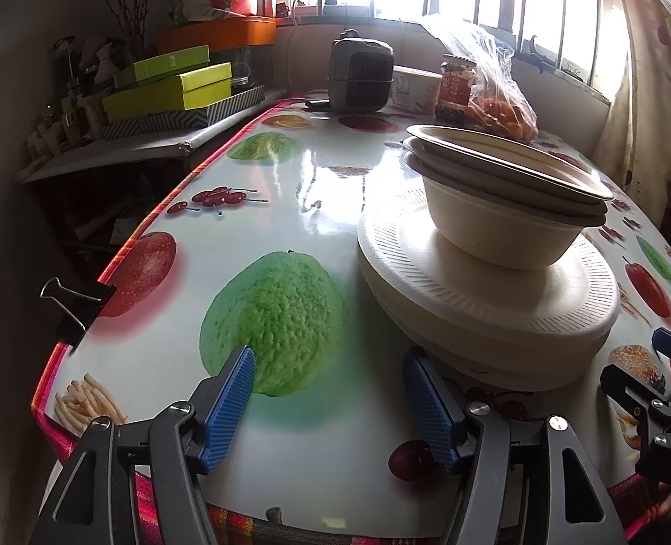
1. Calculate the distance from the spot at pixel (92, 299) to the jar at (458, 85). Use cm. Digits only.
58.3
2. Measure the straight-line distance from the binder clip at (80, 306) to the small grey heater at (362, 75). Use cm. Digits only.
46.5
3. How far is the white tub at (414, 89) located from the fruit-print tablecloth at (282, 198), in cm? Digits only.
42.0
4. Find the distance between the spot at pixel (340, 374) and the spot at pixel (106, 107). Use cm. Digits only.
71.3
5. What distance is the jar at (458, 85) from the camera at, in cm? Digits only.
40.5
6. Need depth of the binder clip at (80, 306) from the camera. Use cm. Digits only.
13.5
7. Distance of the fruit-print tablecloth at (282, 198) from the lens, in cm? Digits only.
22.4
